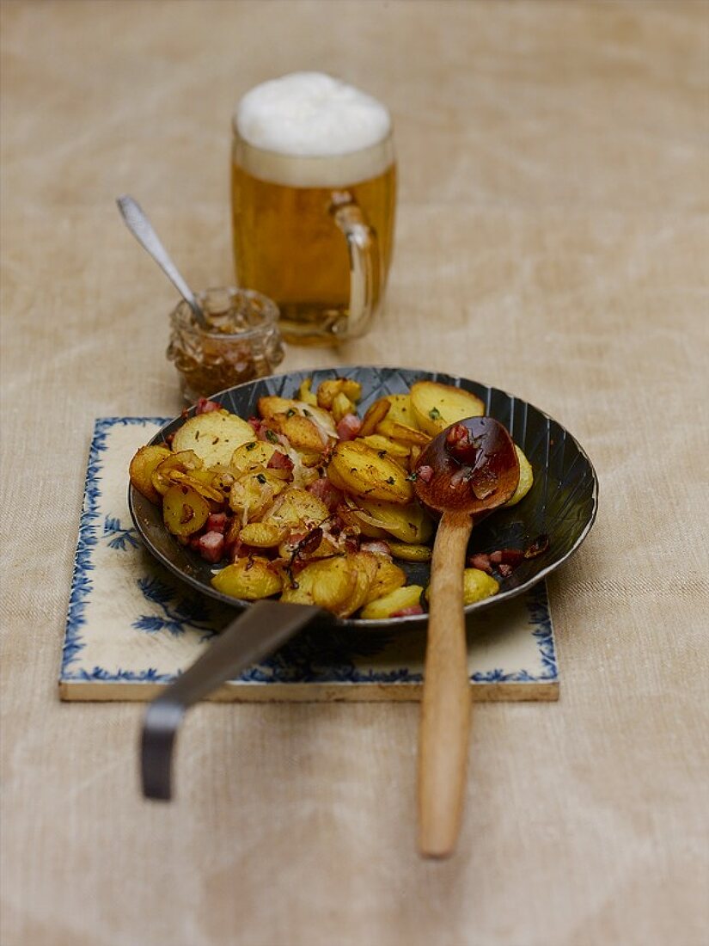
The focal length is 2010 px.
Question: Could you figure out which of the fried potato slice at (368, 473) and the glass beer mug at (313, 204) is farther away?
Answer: glass beer mug

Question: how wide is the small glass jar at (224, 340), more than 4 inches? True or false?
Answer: False

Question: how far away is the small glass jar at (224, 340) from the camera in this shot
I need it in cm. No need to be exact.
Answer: 102

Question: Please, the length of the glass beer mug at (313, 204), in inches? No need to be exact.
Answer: 6

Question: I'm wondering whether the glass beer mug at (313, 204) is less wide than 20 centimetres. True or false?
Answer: True

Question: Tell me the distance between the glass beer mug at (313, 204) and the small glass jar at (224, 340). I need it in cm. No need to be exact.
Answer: 11

